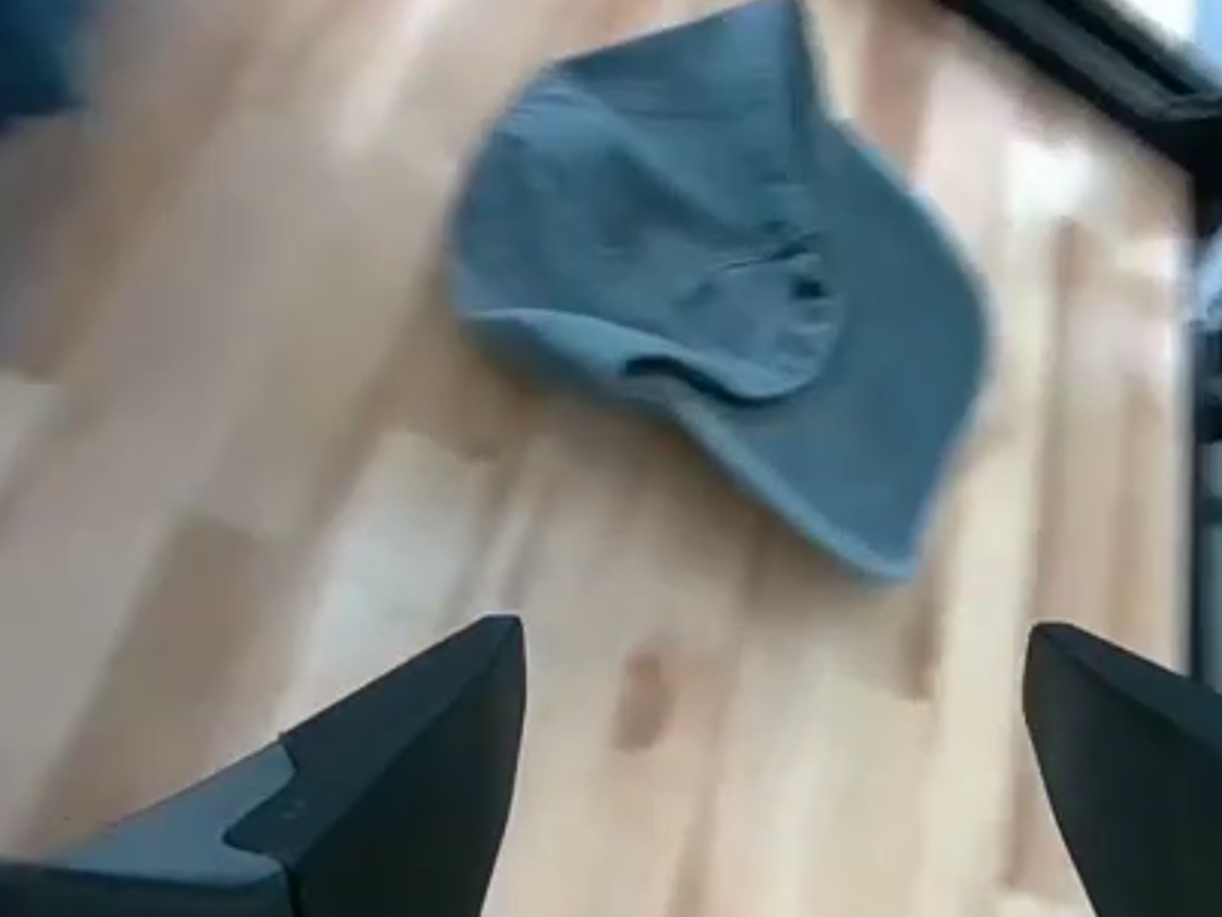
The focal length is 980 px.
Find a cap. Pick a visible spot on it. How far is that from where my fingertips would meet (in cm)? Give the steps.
Where the fingertips would meet: pixel (797, 675), depth ~ 11.0 cm
Cap: pixel (730, 267), depth ~ 39.0 cm
Ahead = object depth - fingertip depth = 39.0 - 11.0 = 28.0 cm
Right of the fingertips ~ 0.0 cm
Down from the fingertips ~ -11.3 cm
Straight-line distance = sqrt(ahead**2 + right**2 + down**2) = sqrt(28.0**2 + 0.0**2 + (-11.3)**2) = 30.2 cm
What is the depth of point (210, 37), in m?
0.33
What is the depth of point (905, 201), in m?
0.40
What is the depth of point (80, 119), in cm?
30.3
